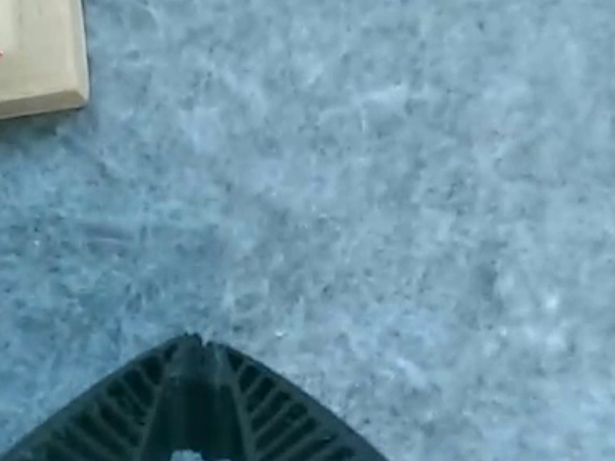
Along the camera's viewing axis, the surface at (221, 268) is 13.4 cm out.
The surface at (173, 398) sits 11.0 cm from the camera.
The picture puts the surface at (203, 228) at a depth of 13.5 cm.
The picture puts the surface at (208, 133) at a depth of 13.7 cm.
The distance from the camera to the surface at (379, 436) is 13.1 cm.
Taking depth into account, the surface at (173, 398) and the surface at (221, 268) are 3.1 cm apart.
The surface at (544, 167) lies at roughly 13.7 cm from the camera.
